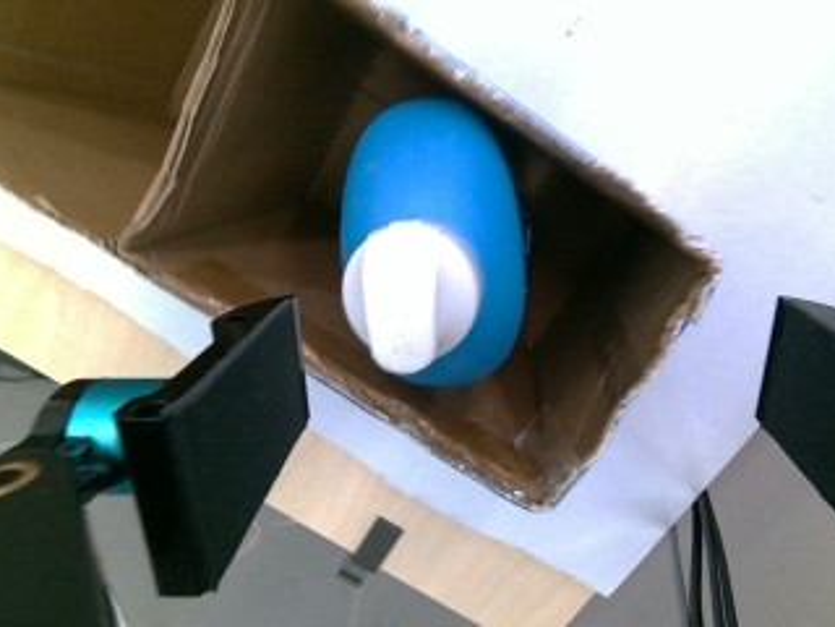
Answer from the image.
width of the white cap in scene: 3.2 centimetres
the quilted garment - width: No quilted garment in view
